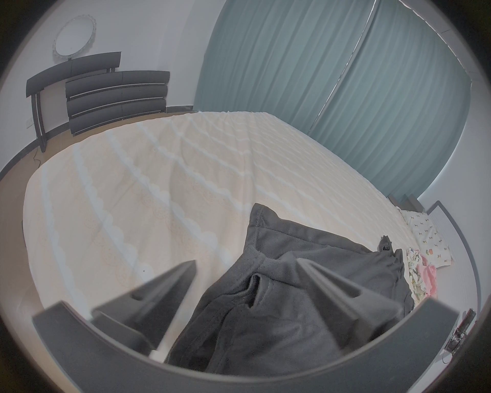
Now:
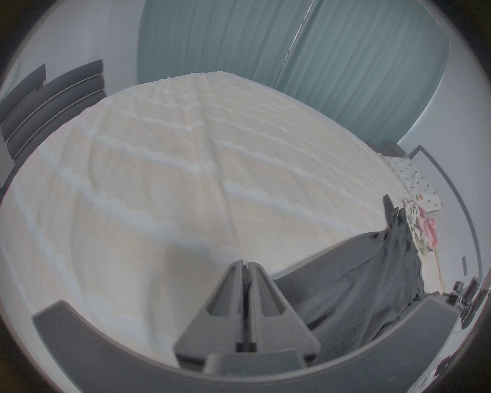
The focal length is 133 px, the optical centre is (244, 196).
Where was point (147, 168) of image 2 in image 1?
[217, 166]
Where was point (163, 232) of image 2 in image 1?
[223, 195]
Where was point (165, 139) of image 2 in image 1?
[227, 155]
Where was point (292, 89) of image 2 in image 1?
[324, 137]
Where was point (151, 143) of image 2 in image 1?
[219, 154]
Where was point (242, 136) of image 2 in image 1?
[272, 166]
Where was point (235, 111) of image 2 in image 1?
[271, 149]
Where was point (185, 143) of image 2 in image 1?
[238, 160]
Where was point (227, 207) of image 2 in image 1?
[256, 195]
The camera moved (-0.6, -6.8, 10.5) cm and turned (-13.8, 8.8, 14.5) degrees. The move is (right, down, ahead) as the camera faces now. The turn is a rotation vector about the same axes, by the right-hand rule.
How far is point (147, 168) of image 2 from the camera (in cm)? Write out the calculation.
In image 1: (217, 166)
Lens distortion: too large to triangulate
Estimated depth ≈ 12.5 cm
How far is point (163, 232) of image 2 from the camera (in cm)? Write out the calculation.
In image 1: (223, 195)
Lens distortion: too large to triangulate
Estimated depth ≈ 9.5 cm
